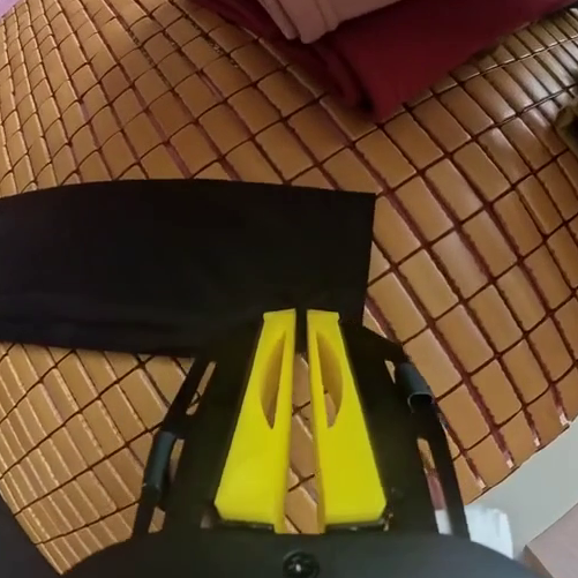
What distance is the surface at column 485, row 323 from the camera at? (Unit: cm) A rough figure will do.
17
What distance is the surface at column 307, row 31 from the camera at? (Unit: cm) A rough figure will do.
13
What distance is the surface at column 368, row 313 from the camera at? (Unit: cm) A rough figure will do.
18
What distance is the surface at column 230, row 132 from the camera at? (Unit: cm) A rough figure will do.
20
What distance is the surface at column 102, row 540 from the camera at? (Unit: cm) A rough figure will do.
19
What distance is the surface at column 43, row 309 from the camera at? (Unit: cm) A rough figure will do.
21
